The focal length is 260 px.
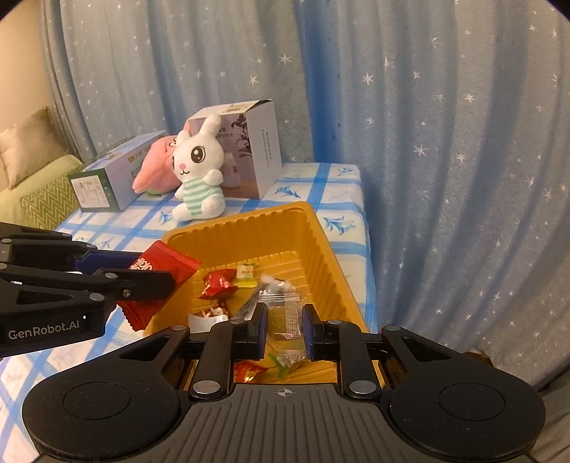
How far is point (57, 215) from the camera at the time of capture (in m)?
1.000

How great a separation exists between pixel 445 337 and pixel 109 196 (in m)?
1.176

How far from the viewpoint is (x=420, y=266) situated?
693 millimetres

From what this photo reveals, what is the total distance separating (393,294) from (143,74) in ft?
3.785

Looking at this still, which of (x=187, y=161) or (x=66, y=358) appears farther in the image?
(x=187, y=161)

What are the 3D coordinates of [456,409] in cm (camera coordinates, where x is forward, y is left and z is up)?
(4.2, -3.9, -3.7)

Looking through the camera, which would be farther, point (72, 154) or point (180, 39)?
point (72, 154)

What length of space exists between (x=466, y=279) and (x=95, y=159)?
1.147 meters

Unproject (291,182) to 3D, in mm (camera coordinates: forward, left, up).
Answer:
(577, -18, 140)

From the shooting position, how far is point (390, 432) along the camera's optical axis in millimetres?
41

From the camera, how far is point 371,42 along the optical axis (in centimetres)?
41.6

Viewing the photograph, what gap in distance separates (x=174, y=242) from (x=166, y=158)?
0.983ft

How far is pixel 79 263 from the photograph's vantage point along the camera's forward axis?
0.135 m

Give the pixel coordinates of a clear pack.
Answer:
(287,326)

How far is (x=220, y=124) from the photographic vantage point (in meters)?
0.436

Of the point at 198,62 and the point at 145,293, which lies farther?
the point at 198,62

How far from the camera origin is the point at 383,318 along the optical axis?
0.933 m

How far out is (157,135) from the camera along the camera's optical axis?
0.674 metres
